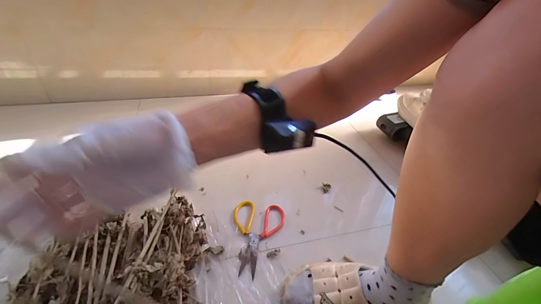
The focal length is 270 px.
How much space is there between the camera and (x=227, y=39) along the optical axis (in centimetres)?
119.9

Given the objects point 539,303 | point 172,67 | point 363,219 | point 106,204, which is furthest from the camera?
point 172,67

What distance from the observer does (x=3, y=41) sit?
94.2 centimetres

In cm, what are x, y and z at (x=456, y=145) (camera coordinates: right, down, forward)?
(16.0, -0.6, 23.3)

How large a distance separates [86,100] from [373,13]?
1347 mm

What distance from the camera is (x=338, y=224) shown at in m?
0.677

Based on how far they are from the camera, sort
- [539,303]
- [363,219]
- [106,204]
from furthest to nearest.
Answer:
[363,219], [539,303], [106,204]

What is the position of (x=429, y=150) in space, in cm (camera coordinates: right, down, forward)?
(14.7, -0.2, 25.0)

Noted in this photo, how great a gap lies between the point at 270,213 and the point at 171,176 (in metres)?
0.457

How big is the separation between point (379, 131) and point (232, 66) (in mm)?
780

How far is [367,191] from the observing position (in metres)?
0.753

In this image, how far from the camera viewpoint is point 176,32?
3.135ft

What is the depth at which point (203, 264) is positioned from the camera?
0.539m

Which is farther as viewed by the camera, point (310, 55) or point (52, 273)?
point (310, 55)

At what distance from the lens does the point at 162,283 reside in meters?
0.455

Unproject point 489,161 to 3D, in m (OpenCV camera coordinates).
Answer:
(0.182, 0.008, 0.225)

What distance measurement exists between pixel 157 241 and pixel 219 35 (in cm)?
91.9

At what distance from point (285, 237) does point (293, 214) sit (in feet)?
0.247

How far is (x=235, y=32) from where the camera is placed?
1.196m

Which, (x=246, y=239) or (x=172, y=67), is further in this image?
(x=172, y=67)

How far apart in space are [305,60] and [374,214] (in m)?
0.783

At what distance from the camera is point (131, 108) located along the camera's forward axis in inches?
44.99

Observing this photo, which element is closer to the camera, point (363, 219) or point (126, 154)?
point (126, 154)
